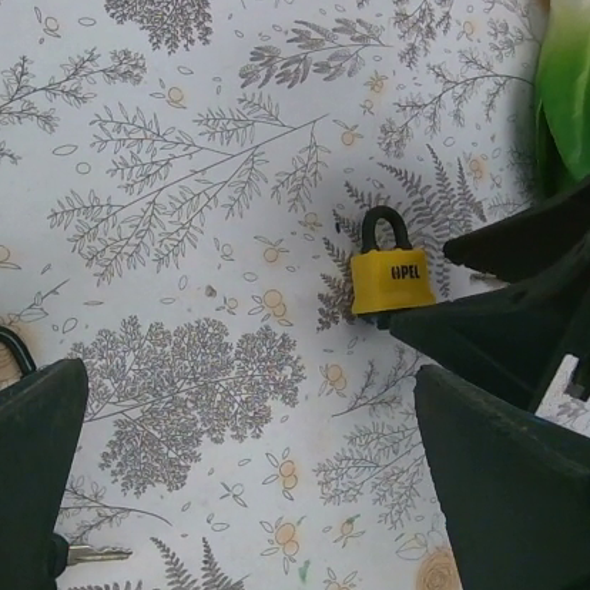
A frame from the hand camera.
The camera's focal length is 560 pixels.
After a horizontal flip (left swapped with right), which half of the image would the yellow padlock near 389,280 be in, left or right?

left

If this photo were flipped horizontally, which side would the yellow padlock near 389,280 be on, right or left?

left

